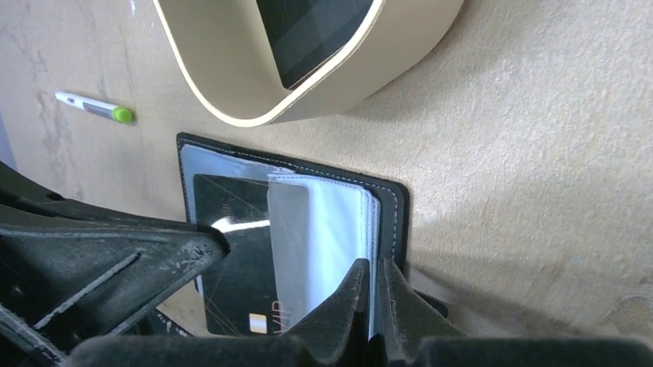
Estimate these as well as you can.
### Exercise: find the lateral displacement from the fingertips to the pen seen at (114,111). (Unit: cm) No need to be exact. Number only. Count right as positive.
-17

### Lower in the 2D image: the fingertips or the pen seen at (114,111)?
the fingertips

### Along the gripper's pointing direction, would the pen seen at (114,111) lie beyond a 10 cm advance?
yes

